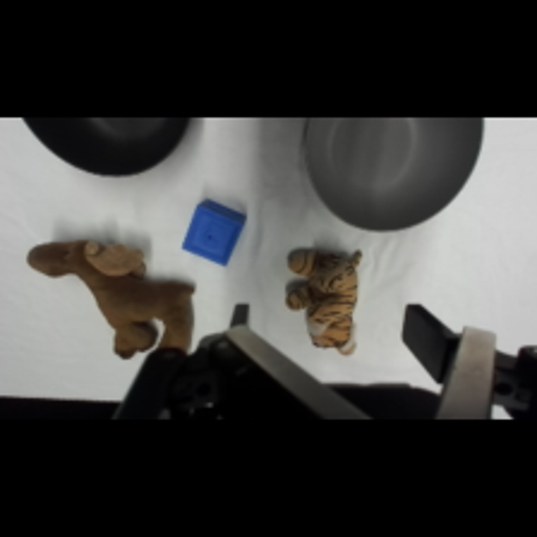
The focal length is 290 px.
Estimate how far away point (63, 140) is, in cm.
30.3
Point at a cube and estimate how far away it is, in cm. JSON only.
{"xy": [214, 231], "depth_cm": 33.2}
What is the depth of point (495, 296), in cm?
42.1
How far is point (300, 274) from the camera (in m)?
0.39
